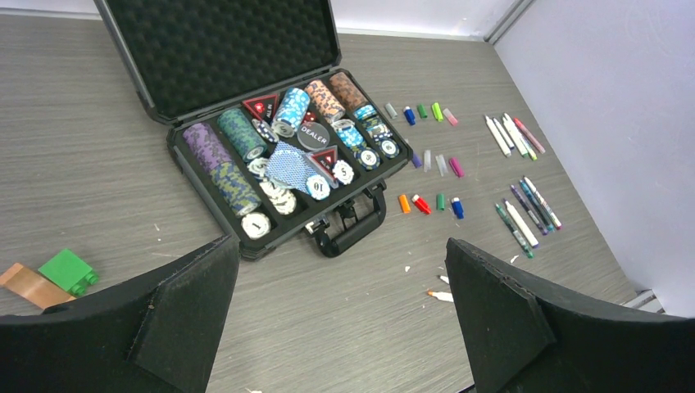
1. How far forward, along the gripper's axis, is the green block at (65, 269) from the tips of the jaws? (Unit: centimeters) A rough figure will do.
10
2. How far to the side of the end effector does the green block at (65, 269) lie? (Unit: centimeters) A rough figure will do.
left: 30
